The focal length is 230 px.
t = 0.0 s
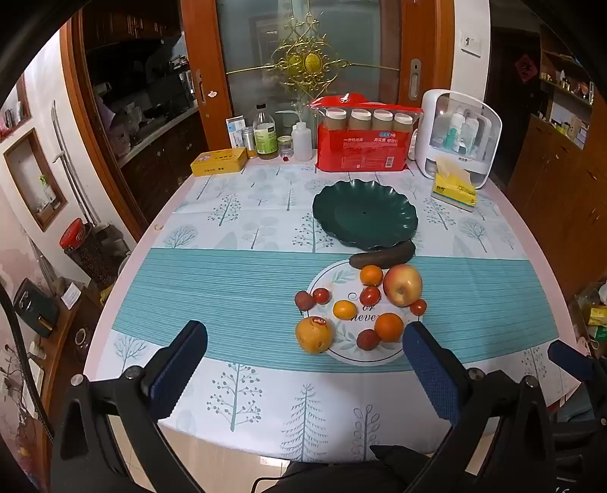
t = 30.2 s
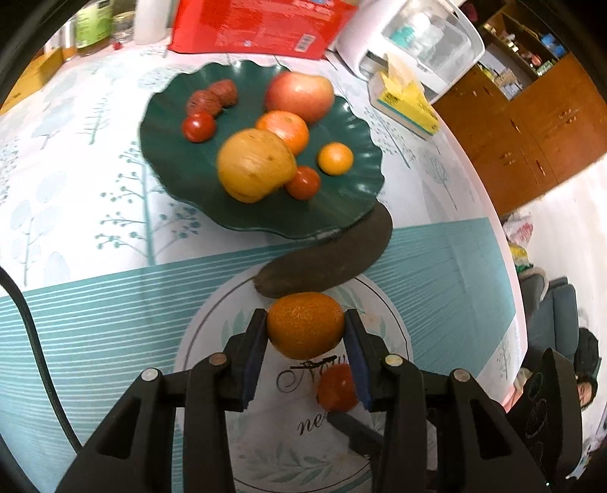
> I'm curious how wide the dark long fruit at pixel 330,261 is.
approx. 0.034 meters
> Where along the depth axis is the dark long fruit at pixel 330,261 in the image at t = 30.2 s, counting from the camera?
approx. 0.155 meters
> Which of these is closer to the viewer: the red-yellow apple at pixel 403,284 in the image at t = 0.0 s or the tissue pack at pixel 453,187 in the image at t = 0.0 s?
the red-yellow apple
